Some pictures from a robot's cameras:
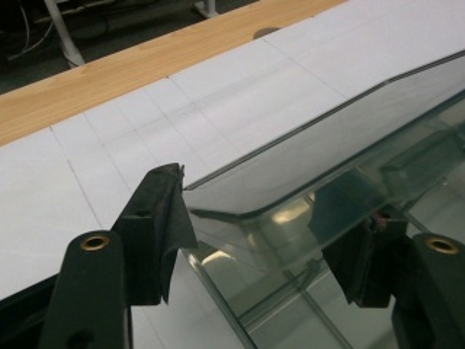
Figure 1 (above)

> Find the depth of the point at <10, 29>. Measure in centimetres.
Around 140.0 cm
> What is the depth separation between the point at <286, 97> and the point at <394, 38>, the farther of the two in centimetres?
Around 5.9 cm
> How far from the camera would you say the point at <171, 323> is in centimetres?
Around 18.4 cm
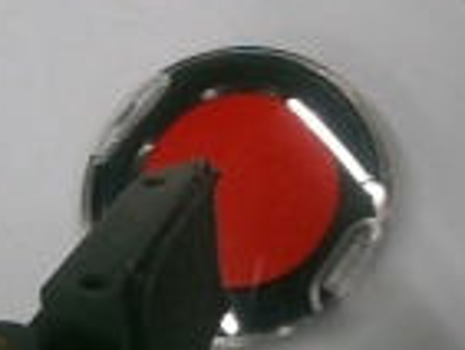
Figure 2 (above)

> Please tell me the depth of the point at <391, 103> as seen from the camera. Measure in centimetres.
Around 14.9 cm
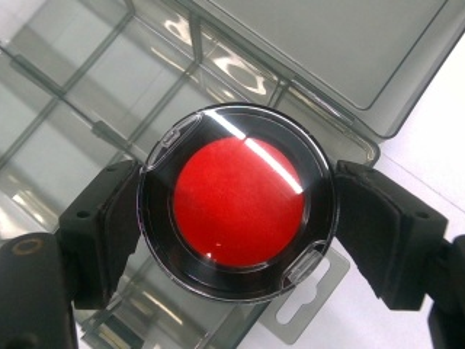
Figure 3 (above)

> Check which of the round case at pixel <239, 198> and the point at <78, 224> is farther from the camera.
The round case at pixel <239, 198>
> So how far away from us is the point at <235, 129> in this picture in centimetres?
Around 8.4 cm
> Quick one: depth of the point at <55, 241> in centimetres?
Around 6.3 cm
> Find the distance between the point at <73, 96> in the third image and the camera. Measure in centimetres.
Around 16.8 cm
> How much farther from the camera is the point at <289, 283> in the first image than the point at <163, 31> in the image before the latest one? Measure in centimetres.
2.8 cm
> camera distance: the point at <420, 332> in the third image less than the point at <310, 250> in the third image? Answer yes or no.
No
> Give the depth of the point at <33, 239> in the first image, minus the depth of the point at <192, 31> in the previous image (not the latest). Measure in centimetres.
4.5 cm
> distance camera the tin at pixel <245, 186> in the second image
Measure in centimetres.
Around 14.3 cm
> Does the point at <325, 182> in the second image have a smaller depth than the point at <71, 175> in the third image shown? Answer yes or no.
Yes
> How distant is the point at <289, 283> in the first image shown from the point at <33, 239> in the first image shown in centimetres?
Around 17.6 cm
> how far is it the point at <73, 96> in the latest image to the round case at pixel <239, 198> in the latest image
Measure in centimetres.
Around 13.2 cm
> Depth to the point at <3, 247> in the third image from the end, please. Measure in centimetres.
Around 20.8 cm
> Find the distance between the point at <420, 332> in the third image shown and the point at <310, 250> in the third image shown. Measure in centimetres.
Around 12.1 cm
